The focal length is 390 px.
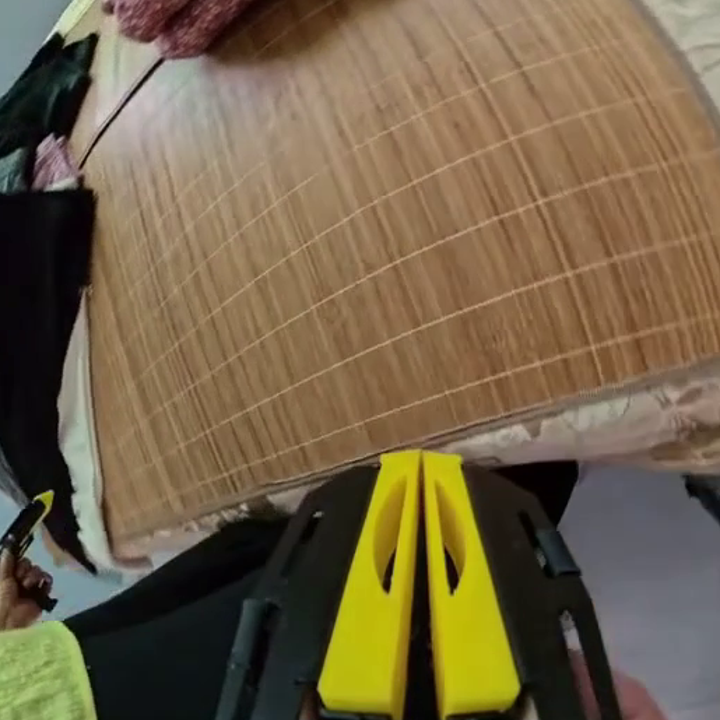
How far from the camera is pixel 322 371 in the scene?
1.543ft

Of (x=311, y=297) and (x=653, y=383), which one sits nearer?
(x=653, y=383)

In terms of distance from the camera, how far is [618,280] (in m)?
0.299

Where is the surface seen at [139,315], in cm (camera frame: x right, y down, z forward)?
(-39.3, -9.9, 65.7)

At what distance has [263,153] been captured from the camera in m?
0.481

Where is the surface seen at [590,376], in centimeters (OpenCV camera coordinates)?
(21.1, 0.5, 32.1)

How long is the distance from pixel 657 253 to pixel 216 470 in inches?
25.87

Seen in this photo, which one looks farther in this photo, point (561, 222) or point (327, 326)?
point (327, 326)

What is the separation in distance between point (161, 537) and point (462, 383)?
816mm

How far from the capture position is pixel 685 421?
28.8 cm

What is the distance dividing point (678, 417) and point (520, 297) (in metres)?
0.193

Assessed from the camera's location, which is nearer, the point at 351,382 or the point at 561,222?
the point at 561,222

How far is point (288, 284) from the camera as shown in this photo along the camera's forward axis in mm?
481

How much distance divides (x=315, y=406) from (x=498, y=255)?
0.897 ft

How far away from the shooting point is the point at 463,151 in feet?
1.176

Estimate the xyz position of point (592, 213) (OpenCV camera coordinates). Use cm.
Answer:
(19.7, -14.4, 30.5)

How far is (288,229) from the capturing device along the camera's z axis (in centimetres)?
47.3

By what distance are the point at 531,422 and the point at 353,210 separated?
0.969 ft

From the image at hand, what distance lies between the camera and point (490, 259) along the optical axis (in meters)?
0.359

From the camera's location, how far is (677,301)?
10.72 inches

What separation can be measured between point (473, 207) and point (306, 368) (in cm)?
26.2
